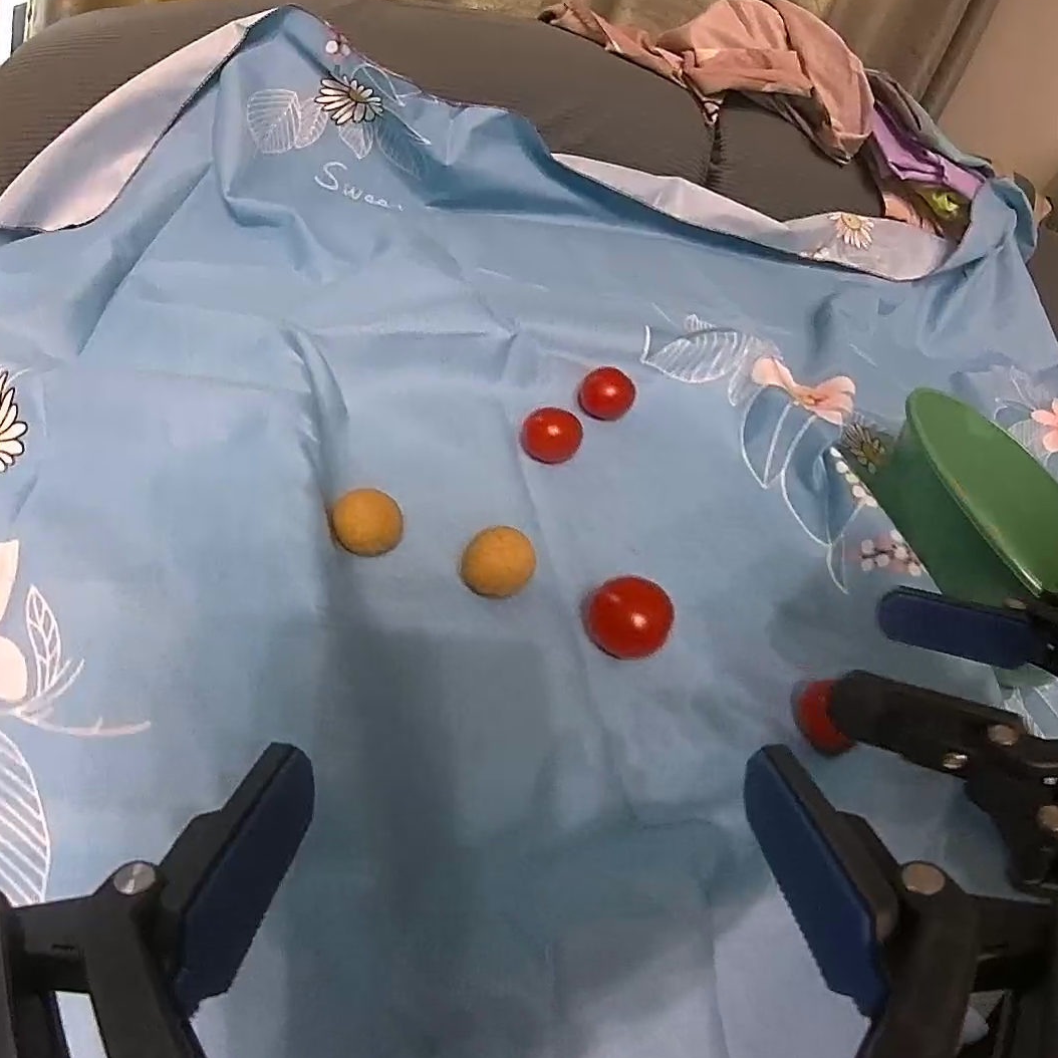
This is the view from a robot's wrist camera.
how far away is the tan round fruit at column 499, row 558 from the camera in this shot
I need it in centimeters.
Estimated at 22.4 cm.
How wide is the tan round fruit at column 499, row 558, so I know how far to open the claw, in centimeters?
That'd be about 2.6 cm.
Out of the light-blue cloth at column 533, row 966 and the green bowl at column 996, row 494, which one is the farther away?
The green bowl lies farther out.
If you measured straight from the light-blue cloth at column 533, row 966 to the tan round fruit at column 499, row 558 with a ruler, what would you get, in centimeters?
About 14.0 cm.
